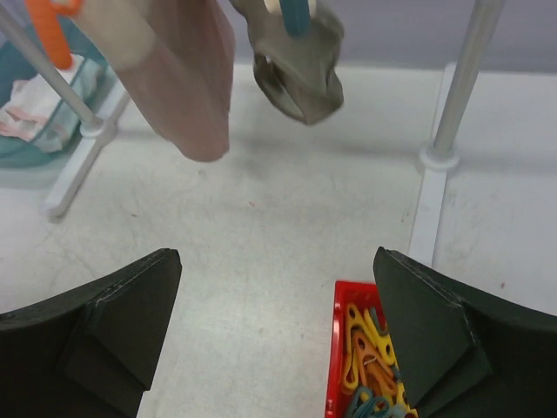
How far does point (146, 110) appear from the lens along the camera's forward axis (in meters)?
0.35

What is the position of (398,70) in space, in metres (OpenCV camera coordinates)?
(0.215, -0.243, 0.604)

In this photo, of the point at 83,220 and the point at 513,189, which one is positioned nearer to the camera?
the point at 513,189

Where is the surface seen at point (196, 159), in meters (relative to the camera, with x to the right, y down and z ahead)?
(-0.100, -0.059, 0.424)

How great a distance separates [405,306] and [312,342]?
34.2 centimetres

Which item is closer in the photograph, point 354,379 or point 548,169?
point 354,379

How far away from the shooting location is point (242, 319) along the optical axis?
450 mm

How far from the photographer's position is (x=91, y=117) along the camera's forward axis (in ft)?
1.98

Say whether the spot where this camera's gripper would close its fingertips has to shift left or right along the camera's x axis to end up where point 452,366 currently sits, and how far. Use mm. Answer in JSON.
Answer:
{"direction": "right", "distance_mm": 44}

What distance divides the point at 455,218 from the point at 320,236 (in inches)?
7.30

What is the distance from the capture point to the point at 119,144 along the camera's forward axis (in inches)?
24.80

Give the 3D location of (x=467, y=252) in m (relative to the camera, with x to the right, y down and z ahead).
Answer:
(0.248, 0.057, 0.442)

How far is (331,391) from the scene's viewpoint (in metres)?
0.33

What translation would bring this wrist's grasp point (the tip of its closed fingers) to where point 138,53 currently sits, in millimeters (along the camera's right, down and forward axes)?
(-118, -154, 149)

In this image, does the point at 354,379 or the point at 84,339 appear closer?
the point at 84,339

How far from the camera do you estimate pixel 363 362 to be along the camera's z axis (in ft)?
1.24

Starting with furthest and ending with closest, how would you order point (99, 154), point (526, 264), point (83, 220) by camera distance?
1. point (99, 154)
2. point (83, 220)
3. point (526, 264)

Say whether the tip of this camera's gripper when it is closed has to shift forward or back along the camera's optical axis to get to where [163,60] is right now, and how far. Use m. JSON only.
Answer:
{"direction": "forward", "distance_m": 0.173}

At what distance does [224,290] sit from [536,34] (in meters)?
0.61

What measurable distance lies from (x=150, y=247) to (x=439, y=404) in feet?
1.61

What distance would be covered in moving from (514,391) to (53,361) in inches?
3.46

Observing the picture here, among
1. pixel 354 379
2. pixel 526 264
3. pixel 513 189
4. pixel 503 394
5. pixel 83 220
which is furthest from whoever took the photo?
pixel 83 220

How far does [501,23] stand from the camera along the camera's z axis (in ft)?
1.73

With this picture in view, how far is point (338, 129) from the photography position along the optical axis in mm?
565

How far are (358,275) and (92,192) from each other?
18.19 inches

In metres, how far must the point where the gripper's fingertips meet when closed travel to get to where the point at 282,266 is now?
0.33

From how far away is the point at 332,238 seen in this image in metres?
0.48
